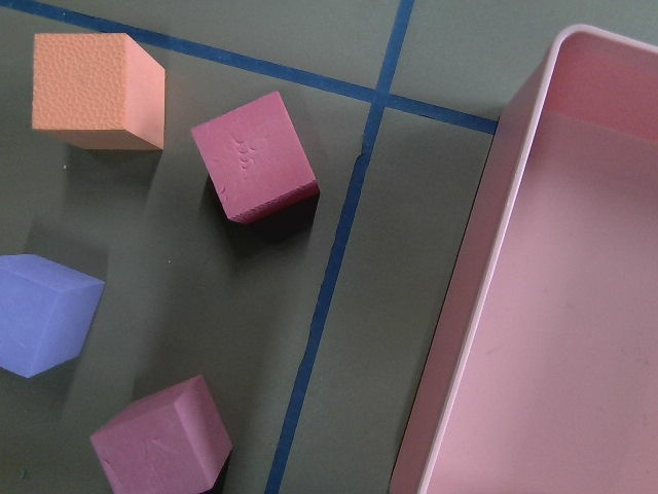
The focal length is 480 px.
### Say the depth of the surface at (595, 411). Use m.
0.344 m.

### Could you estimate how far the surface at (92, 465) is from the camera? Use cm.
35.9 cm.

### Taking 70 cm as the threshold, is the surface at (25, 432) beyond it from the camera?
No.

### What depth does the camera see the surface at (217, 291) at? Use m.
0.354 m.

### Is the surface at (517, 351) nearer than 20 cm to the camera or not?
No.

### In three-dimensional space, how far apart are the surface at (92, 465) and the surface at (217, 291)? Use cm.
16.4 cm.

